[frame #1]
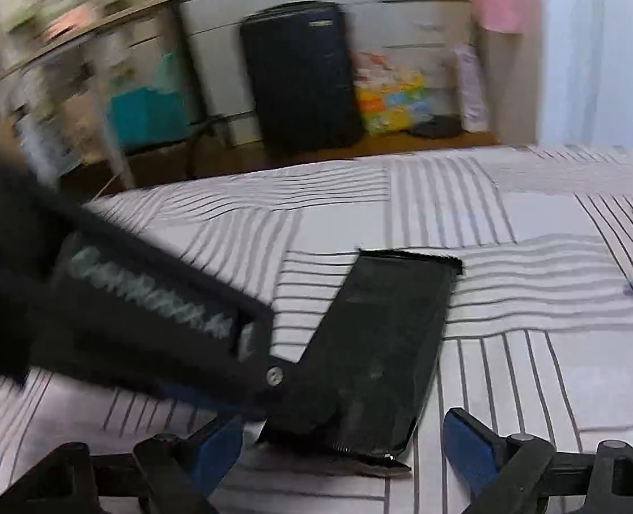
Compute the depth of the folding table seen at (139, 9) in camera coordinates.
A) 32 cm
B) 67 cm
B
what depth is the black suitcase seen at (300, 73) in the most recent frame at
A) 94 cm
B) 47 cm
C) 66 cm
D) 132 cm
D
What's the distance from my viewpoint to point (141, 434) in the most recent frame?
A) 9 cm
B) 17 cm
B
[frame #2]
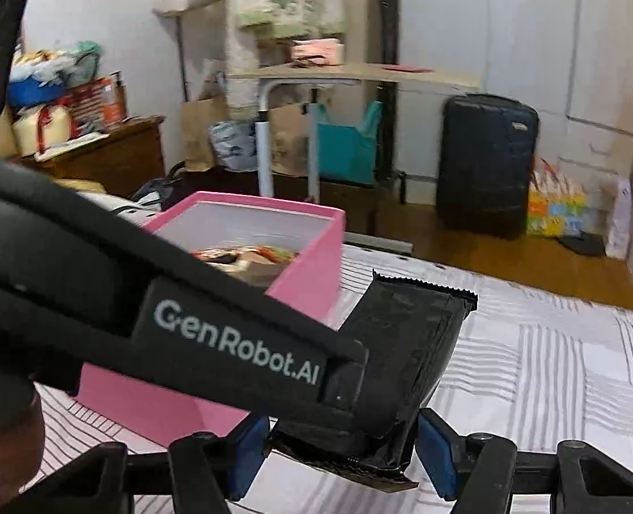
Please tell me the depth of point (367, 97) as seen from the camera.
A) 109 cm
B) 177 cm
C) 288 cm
B
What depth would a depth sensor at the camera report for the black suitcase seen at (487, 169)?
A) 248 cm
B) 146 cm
B
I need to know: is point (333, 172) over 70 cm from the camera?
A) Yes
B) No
A
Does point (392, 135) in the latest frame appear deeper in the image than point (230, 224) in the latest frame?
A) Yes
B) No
A
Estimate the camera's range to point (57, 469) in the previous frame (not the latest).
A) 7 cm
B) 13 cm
A
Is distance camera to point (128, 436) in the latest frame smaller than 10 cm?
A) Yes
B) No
B
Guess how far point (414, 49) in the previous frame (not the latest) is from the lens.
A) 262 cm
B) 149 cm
B
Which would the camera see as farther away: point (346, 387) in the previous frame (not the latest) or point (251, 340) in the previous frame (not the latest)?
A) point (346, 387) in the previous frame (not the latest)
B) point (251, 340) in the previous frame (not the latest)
A
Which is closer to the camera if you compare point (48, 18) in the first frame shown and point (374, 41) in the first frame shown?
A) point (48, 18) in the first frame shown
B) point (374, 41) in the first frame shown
A
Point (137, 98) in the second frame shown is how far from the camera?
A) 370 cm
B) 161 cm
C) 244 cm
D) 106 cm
B
